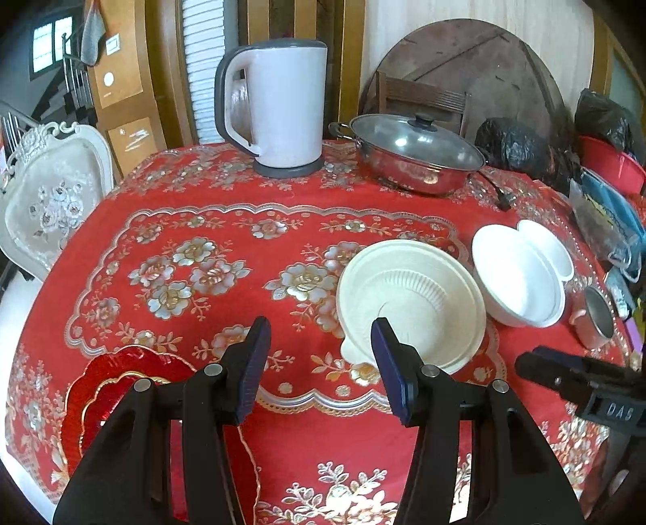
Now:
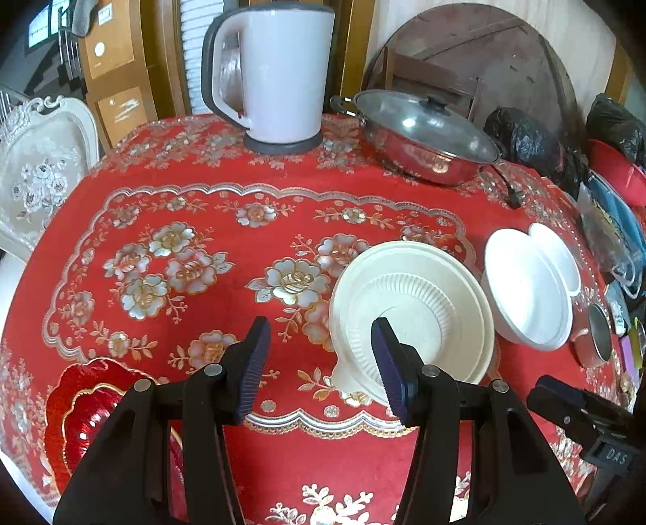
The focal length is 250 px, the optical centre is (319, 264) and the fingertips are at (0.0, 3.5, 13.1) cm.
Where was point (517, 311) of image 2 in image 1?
[510, 298]
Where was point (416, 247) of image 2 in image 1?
[409, 245]
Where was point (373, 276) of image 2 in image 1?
[373, 273]
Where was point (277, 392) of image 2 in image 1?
[292, 375]
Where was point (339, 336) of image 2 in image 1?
[346, 325]
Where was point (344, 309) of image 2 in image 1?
[349, 303]
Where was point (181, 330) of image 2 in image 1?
[205, 326]
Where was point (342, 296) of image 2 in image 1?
[346, 291]
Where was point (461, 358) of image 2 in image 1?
[457, 340]
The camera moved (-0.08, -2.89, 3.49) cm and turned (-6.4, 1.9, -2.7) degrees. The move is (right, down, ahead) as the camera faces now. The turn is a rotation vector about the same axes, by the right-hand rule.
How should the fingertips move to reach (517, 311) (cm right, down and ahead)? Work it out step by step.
Same point in image 1: (510, 298)
Lens distortion: significant, but it mostly cancels in the depth
With the camera's turn undone = (510, 298) rotated by (6.4, -1.9, 2.7) degrees = (494, 278)
Shift in y = 278 - 311 = -33 px
Pixels from centre = 278 - 264 = 14 px
Depth = (focal length * move down - pixels from centre * move ahead) / shift = (250 * (-2.89) - 14 * 3.49) / (-33) = (-722.5 - 48.86) / (-33) = -771.36 / (-33) = 23.4 cm
Right of the camera ~ 24.5 cm
Down from the camera ~ 5.9 cm
Offset = (right, down, depth) - fingertips = (24.5, 5.9, 23.4) - (0.0, 3.5, 13.1) = (24.5, 2.4, 10.3) cm
Is that point where the fingertips would close? no
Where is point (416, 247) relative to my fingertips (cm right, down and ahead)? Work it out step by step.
Same point in image 1: (409, 245)
Lens distortion: small
With the camera's turn undone = (409, 245) rotated by (6.4, -1.9, 2.7) degrees = (402, 221)
Shift in y = 221 - 247 = -26 px
Pixels from centre = 221 - 264 = -43 px
Depth = (focal length * move down - pixels from centre * move ahead) / shift = (250 * (-2.89) - (-43) * 3.49) / (-26) = (-722.5 - (-150.07)) / (-26) = -572.43 / (-26) = 22.0 cm
Right of the camera ~ 9.0 cm
Down from the camera ~ -1.6 cm
Offset = (right, down, depth) - fingertips = (9.0, -1.6, 22.0) - (0.0, 3.5, 13.1) = (9.0, -5.1, 8.9) cm
Is that point where the fingertips would close? no
